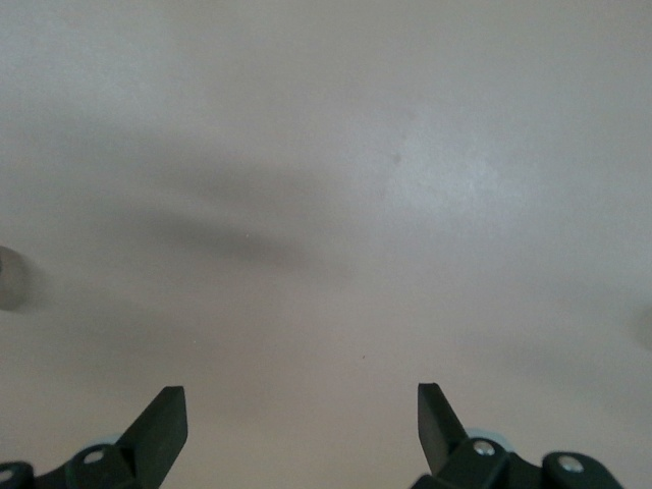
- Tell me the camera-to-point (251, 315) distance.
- 0.461m
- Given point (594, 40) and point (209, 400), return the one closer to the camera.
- point (594, 40)
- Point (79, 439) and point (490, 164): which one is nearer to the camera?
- point (490, 164)
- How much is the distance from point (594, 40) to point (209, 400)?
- 0.585m
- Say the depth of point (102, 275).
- 0.454m
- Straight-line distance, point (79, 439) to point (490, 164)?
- 0.599m
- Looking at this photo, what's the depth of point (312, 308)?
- 0.459m
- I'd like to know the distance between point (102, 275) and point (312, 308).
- 0.246m
